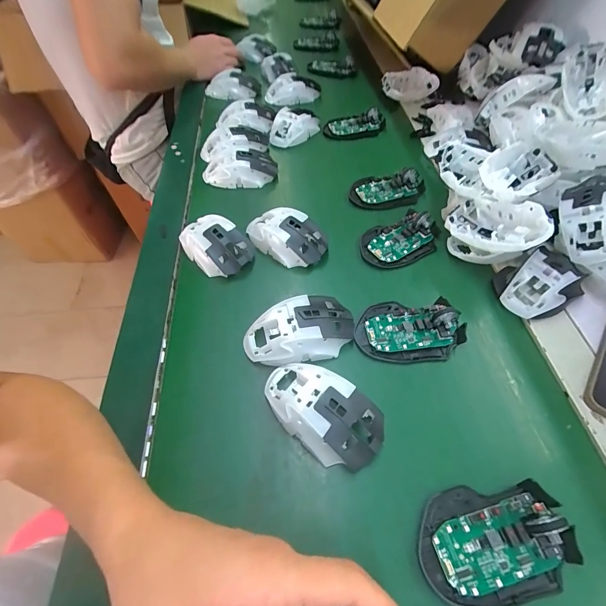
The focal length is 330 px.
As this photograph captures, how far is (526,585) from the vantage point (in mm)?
234

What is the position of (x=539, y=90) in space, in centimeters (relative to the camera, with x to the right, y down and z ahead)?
(36.7, -33.0, 50.8)

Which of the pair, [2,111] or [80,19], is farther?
[2,111]

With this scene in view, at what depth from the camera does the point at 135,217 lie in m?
1.424

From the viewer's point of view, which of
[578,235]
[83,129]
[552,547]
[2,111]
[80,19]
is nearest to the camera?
[552,547]

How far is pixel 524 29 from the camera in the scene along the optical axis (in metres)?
0.564

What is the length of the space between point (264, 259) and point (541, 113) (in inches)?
17.89

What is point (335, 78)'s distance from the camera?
743 millimetres

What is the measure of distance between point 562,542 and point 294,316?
0.272m

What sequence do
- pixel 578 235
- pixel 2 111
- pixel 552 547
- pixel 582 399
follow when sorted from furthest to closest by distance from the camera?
pixel 2 111
pixel 578 235
pixel 582 399
pixel 552 547

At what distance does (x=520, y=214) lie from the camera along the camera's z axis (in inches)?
14.91

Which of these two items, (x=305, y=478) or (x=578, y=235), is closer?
(x=305, y=478)

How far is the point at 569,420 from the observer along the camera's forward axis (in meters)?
0.308

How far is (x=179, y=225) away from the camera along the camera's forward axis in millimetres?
454

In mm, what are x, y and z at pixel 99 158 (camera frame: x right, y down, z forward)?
(-510, -361, 819)

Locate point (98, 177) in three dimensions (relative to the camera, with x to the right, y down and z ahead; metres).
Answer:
(-0.789, -0.483, 1.263)

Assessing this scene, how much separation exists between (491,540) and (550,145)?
0.453 m

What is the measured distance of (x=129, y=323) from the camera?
15.29 inches

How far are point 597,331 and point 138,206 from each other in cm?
149.6

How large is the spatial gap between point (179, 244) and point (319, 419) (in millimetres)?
302

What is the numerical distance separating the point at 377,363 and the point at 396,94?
0.573 metres

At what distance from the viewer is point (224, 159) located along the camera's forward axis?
1.675 feet
